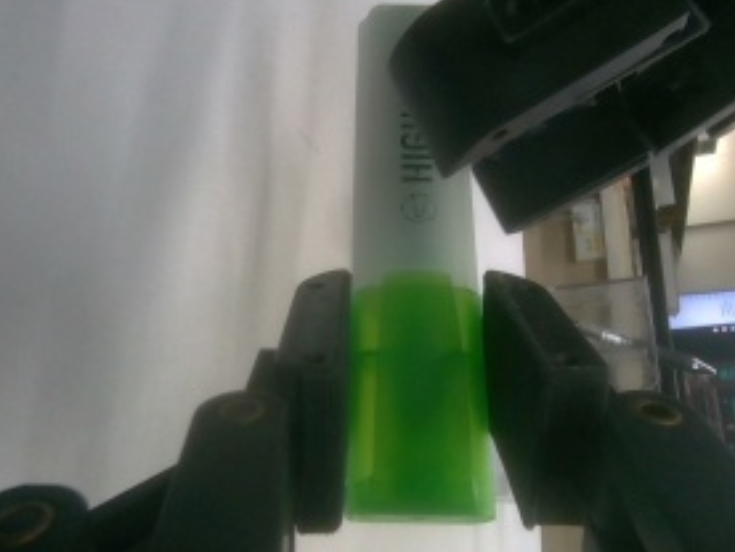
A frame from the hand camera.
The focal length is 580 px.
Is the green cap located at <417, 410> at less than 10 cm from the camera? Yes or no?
Yes.
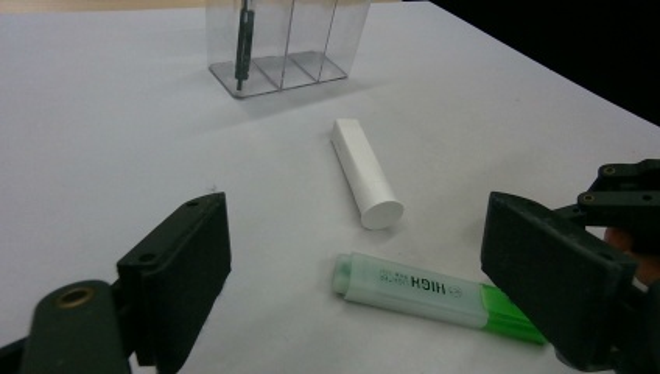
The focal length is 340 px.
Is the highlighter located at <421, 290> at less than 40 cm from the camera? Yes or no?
Yes.
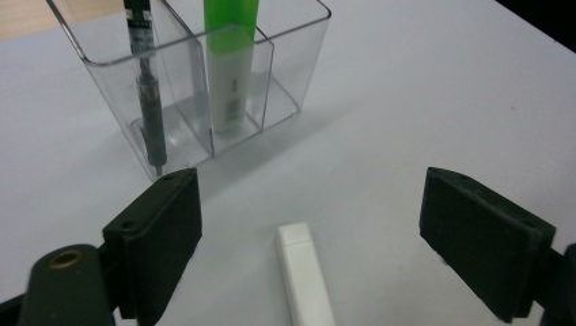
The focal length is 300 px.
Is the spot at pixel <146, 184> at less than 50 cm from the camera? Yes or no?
Yes.
